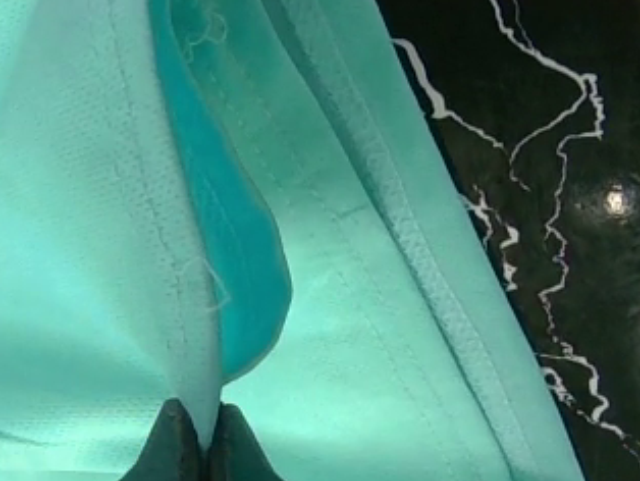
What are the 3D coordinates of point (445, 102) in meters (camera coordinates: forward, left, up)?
(0.166, -0.024, 0.027)

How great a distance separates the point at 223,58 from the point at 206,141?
0.018m

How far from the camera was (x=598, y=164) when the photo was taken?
0.168 m

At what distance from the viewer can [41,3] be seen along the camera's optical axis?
0.153 metres

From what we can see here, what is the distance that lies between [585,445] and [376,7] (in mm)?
124

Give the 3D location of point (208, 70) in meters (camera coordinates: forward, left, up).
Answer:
(0.167, 0.023, 0.035)

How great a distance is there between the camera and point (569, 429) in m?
0.207

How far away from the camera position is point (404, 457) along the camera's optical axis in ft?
0.715

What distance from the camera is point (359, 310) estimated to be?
7.66 inches

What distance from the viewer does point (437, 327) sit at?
19.5 centimetres

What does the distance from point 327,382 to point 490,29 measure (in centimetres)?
9.6

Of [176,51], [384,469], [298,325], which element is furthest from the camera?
[384,469]

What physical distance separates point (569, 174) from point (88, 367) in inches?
4.86

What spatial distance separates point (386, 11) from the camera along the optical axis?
15.8 cm

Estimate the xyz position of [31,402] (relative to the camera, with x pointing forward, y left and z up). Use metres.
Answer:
(0.214, 0.081, -0.046)

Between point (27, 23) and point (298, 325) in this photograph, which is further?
point (298, 325)

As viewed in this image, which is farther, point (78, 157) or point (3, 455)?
point (3, 455)

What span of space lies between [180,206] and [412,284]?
6.5 centimetres

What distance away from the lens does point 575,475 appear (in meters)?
0.214

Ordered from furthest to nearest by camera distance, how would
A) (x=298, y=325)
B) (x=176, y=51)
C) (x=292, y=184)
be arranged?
1. (x=298, y=325)
2. (x=292, y=184)
3. (x=176, y=51)

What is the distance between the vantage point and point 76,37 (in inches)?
5.84

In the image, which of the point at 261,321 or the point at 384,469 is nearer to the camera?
the point at 261,321

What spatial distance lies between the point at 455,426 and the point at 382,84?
0.094 meters
